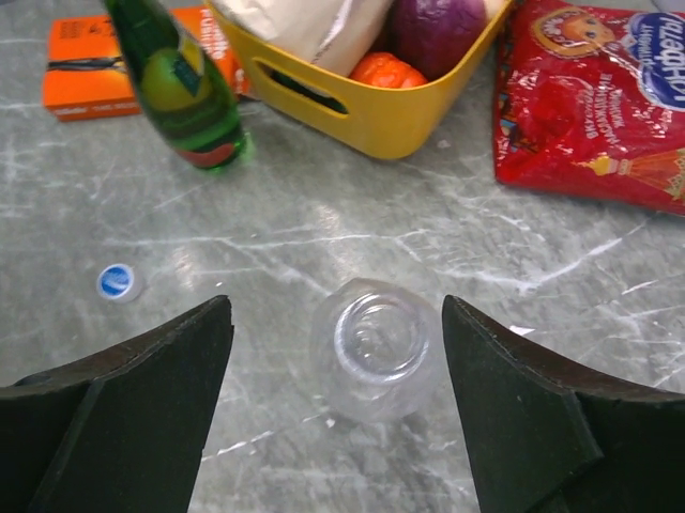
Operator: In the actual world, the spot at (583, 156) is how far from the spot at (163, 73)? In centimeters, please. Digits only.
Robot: 31.2
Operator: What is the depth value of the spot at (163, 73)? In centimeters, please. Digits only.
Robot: 27.2
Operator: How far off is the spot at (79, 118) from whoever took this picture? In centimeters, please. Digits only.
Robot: 39.6
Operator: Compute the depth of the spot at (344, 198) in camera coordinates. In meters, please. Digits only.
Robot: 0.371
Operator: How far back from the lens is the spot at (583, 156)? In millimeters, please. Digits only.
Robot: 326
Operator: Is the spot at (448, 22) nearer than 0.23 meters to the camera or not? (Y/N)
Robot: N.
